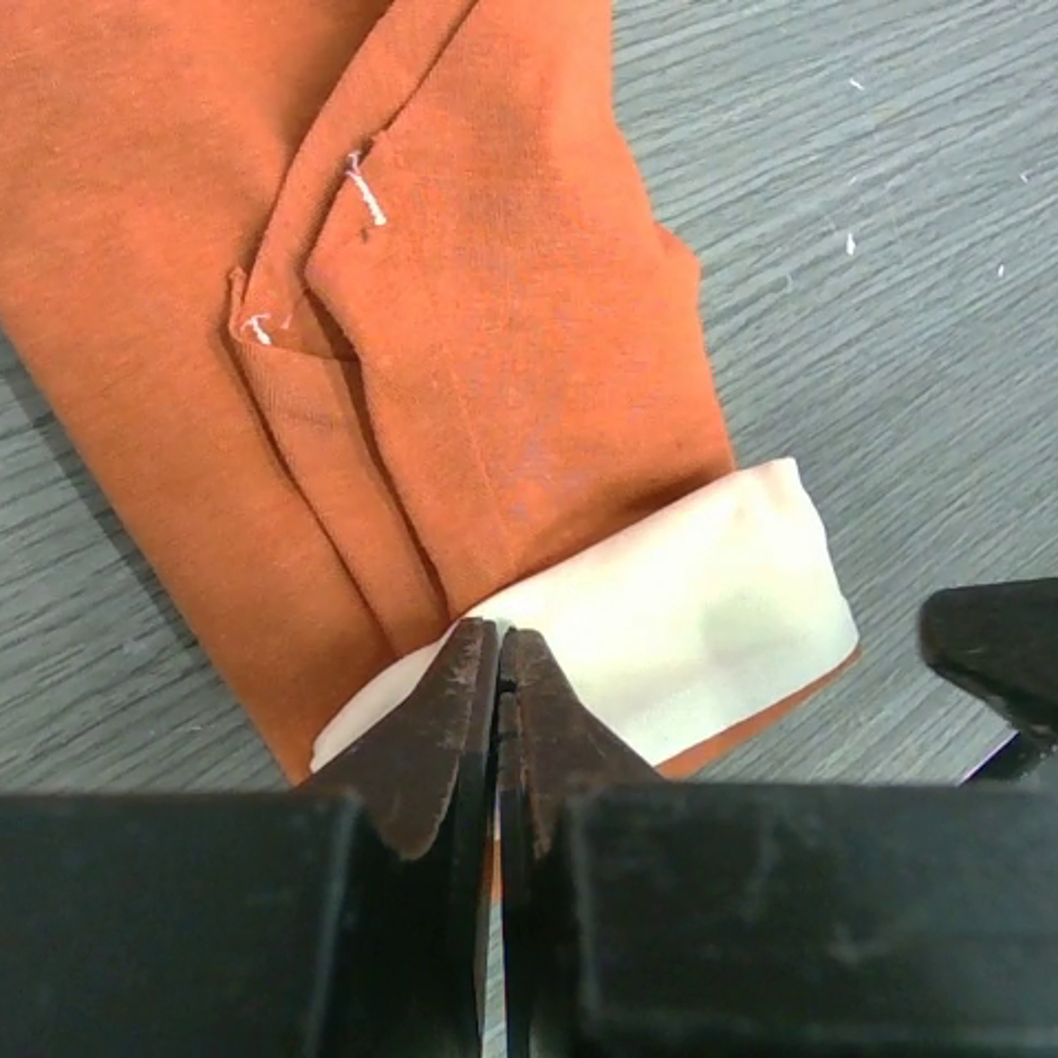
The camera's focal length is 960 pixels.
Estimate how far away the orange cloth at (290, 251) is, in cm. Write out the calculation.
Physical size ≈ 9.9 cm
Edge pixels: (49, 399), (610, 56)
Size in the image = sqrt((610 - 49)^2 + (399 - 56)^2) = 658 px
Depth = focal length * physical size / size in the image = 960 * 9.9 / 658 = 14.4 cm
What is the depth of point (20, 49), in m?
0.119
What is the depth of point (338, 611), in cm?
14.6
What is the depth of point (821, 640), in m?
0.155
